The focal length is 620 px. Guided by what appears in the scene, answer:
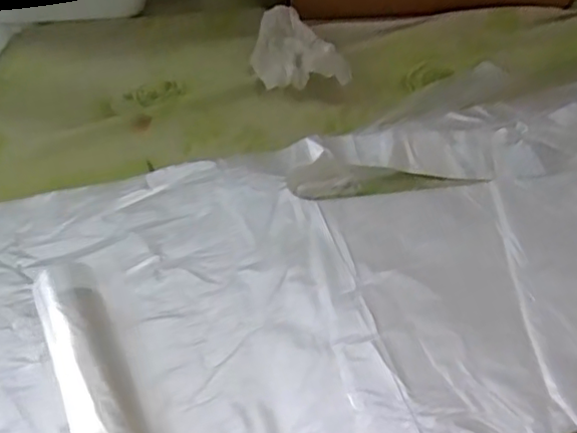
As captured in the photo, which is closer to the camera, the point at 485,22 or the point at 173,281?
the point at 173,281

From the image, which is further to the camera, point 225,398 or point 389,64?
point 389,64

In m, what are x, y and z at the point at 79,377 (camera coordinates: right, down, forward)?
(-0.120, 0.092, 0.355)

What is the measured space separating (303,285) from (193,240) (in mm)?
92

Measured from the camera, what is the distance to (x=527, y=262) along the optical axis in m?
0.470

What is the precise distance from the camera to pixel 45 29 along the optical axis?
706 mm

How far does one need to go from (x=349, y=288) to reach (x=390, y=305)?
0.103 feet

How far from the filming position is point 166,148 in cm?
56.9

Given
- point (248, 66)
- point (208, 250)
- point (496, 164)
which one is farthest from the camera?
point (248, 66)

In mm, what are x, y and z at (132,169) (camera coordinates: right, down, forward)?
(-137, -42, 547)

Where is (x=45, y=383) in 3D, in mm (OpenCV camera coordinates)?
(-150, 103, 382)

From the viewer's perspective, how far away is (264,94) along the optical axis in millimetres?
620

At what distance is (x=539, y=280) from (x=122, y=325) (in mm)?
301

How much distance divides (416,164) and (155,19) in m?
0.366

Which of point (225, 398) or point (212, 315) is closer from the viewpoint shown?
point (225, 398)

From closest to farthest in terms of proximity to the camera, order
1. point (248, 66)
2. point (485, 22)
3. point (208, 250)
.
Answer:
1. point (208, 250)
2. point (248, 66)
3. point (485, 22)

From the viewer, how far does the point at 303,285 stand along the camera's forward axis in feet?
1.466

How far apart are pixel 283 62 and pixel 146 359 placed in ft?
1.163

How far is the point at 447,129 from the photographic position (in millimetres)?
568

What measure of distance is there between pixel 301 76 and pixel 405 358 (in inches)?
12.58

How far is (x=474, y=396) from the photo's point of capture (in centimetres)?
38.8

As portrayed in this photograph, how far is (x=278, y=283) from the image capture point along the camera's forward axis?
448 mm

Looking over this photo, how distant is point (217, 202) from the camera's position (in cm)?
49.6
